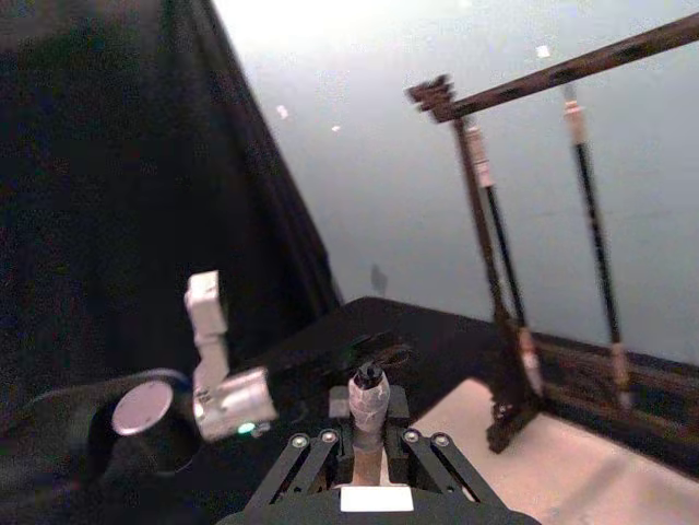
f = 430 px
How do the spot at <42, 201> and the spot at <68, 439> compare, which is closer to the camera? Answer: The spot at <68, 439>
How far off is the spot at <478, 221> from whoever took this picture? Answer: About 0.395 metres
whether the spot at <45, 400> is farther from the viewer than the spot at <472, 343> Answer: No
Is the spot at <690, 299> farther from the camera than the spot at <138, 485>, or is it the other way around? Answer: The spot at <138, 485>
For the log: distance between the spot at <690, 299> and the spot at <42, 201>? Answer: About 1.043 metres
